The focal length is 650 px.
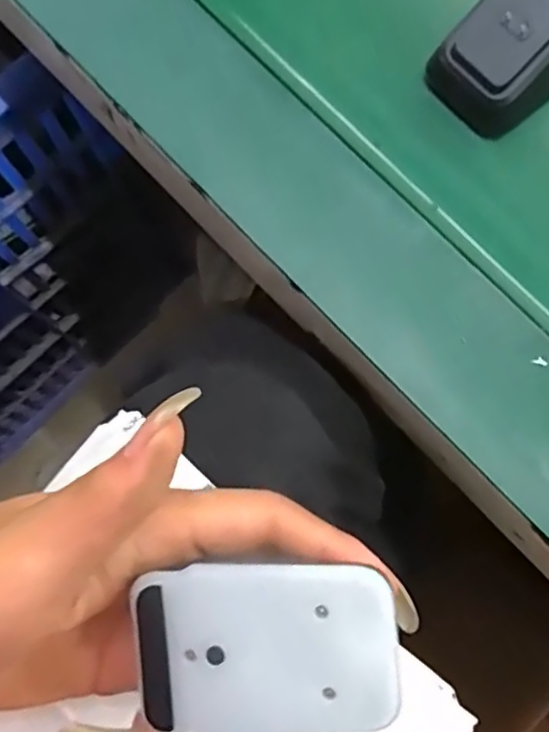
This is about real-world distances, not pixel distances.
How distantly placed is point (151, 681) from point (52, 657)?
0.151ft

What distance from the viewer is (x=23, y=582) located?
0.518 ft

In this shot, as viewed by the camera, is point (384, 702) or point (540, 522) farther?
point (540, 522)

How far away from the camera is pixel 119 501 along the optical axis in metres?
0.158

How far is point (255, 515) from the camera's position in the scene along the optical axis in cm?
18.9

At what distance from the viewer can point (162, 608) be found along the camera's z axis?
0.173 m

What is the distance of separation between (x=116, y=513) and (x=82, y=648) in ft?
0.244

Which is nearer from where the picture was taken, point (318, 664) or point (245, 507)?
point (318, 664)

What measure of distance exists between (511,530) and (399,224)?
4.89 inches

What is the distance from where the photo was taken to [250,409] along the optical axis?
0.252 m

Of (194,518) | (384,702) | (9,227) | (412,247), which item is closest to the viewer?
(384,702)

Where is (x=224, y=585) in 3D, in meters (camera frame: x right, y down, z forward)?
(-0.013, 0.057, 0.170)

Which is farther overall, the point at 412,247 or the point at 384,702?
the point at 412,247

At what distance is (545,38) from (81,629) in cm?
25.2

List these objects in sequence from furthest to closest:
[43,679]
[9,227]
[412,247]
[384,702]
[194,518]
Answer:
[9,227], [412,247], [43,679], [194,518], [384,702]

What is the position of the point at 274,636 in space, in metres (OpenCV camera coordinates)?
(0.000, 0.071, 0.168)

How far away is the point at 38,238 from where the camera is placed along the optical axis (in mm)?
499

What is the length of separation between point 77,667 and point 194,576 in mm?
67

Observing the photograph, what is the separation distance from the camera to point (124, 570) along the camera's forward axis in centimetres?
17.8

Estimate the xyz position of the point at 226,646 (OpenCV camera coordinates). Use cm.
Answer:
(-1.2, 7.4, 17.0)

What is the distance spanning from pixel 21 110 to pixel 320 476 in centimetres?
29.1

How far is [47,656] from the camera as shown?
20.2cm

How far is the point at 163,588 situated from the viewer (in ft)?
0.564
